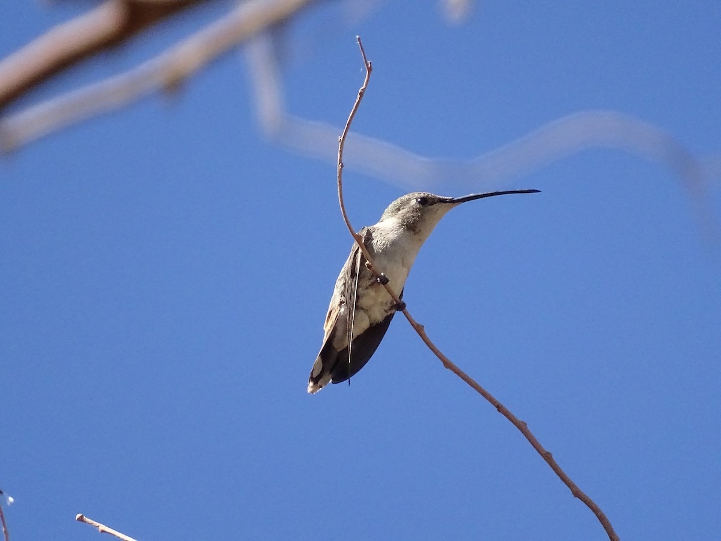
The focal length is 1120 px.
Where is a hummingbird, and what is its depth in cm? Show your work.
Pixel: (368, 285)
Edges: (307, 391), (433, 194)
Apparent span = √((433 − 307)² + (391 − 194)²) = 234 px
Real span ≈ 6.3 cm
Depth = focal length × real span / apparent span = 1120 × 6.3 / 234 = 30.2 cm
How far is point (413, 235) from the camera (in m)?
0.299
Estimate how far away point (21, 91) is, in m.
0.136
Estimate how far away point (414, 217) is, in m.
0.303
